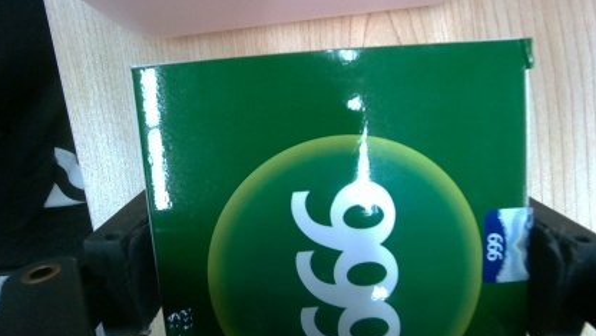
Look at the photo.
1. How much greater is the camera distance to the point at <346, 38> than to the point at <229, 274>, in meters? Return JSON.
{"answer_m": 0.066}
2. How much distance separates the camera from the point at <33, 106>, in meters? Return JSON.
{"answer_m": 0.187}
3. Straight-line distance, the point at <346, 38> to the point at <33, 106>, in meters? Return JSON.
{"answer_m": 0.191}
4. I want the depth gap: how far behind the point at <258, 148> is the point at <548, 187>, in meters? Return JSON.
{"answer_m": 0.081}
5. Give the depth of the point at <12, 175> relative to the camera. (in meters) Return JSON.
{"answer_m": 0.211}
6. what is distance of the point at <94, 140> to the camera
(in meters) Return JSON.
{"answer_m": 0.131}
